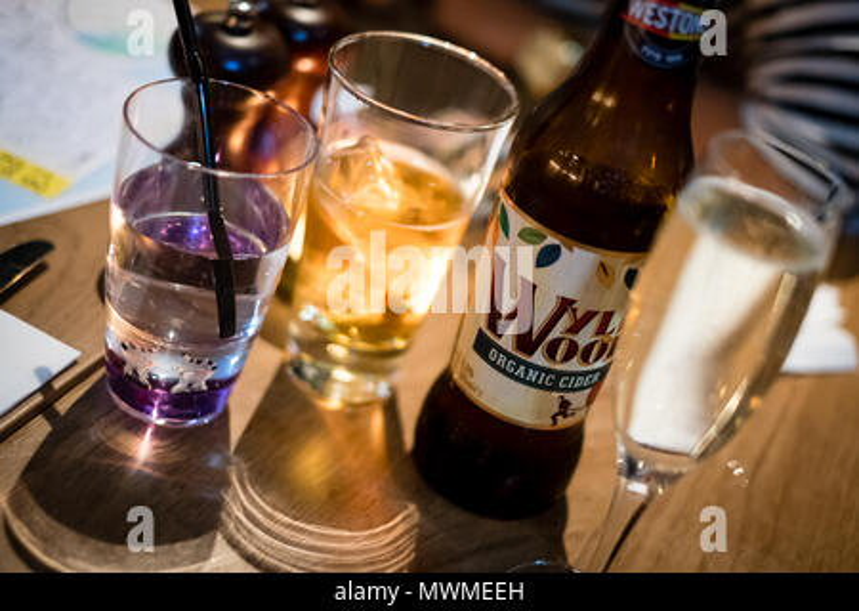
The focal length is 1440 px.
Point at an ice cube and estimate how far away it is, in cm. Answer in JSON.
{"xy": [365, 178], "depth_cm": 64.8}
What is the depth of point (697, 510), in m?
0.693
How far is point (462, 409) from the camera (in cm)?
64.0
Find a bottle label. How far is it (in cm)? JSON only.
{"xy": [543, 323], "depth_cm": 59.1}
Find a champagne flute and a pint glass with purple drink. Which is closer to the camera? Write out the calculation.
Champagne flute: pixel (716, 316), depth ≈ 52.1 cm
Pint glass with purple drink: pixel (182, 243), depth ≈ 59.1 cm
Compare the depths: 52.1 < 59.1
Answer: champagne flute
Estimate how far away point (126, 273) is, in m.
0.587
